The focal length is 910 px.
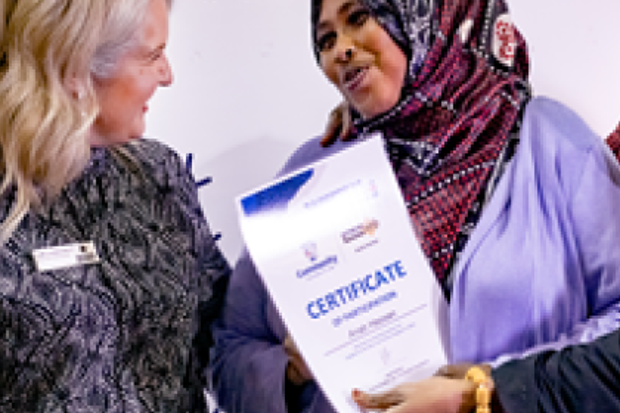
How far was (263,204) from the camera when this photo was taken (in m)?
1.51

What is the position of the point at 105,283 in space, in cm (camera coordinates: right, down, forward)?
(-33, 12, 151)

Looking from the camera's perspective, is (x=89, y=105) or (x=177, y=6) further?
(x=177, y=6)

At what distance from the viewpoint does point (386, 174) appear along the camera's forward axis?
4.98ft

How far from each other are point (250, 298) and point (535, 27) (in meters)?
0.79

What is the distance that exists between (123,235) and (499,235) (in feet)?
2.08

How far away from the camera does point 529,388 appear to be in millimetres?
1442

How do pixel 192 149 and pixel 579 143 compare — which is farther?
pixel 192 149

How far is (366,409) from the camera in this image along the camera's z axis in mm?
1481

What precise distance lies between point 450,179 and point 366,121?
19cm

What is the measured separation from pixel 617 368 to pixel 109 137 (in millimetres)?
938

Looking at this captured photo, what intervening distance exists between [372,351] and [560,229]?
379 mm

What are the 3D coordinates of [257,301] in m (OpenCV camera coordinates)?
(-0.10, 0.18, 1.70)

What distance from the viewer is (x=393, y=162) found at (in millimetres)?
1633

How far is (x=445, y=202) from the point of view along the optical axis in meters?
1.57

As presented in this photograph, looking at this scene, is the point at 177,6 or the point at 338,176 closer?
the point at 338,176

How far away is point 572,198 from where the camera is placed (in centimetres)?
150

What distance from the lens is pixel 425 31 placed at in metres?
1.57

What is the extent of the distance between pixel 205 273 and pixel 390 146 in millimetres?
419

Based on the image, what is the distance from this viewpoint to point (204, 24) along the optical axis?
186cm

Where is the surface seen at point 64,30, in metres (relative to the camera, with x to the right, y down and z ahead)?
(-0.39, -0.28, 1.50)
